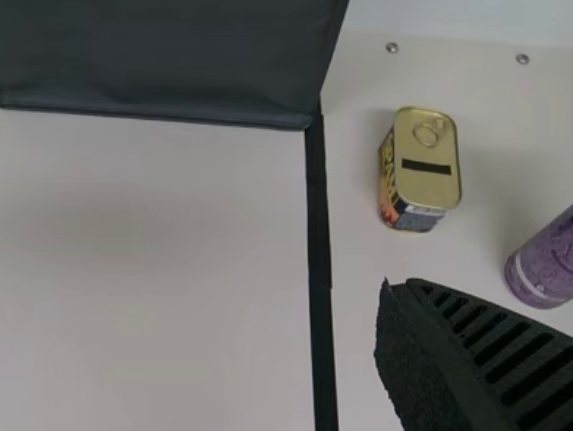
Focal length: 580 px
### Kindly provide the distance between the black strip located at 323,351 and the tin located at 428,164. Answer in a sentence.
The estimated distance from the tin located at 428,164 to the black strip located at 323,351 is 7.1 inches.

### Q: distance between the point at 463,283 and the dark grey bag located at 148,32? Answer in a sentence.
The distance separating the point at 463,283 and the dark grey bag located at 148,32 is roughly 13.1 inches.

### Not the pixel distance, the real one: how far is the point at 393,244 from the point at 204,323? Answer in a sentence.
The distance of the point at 393,244 from the point at 204,323 is about 7.1 inches.

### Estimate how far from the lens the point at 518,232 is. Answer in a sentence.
In camera coordinates, the point at 518,232 has a depth of 21.3 inches.

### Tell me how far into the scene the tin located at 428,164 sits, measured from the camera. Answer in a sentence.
From the viewpoint of this photo, the tin located at 428,164 is 19.8 inches away.

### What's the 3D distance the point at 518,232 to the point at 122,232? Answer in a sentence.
The 3D distance between the point at 518,232 and the point at 122,232 comes to 13.8 inches.

